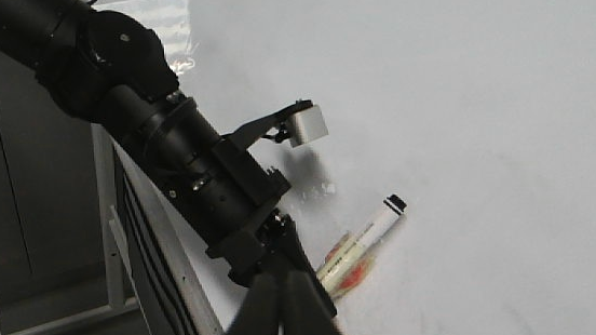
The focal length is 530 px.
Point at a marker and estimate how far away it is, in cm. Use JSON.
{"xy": [347, 265], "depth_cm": 37.4}
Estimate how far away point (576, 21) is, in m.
0.343
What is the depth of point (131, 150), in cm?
35.3
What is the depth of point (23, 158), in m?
1.122
